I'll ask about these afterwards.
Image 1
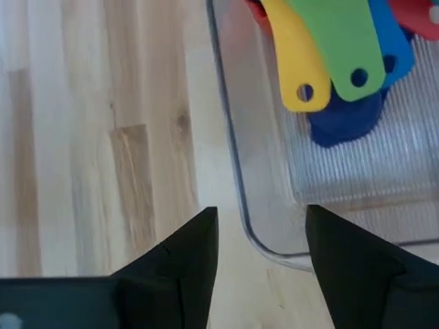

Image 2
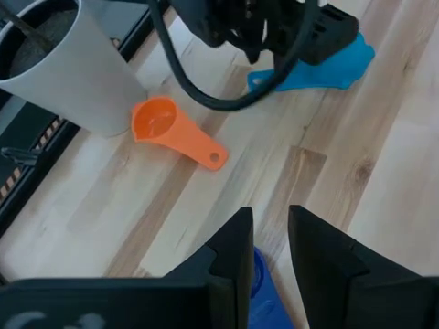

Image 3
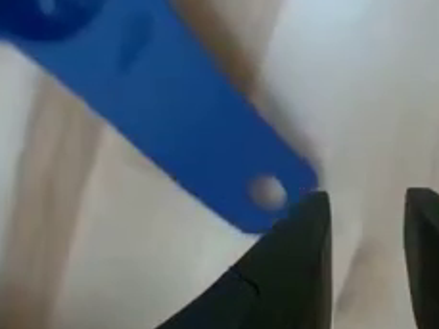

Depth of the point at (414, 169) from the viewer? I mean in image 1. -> 20.5 centimeters
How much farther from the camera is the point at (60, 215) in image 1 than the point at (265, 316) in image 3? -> 23.6 centimeters
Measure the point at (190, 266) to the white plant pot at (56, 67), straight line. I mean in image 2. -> 32.0 centimeters
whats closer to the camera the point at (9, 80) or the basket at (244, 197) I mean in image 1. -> the basket at (244, 197)
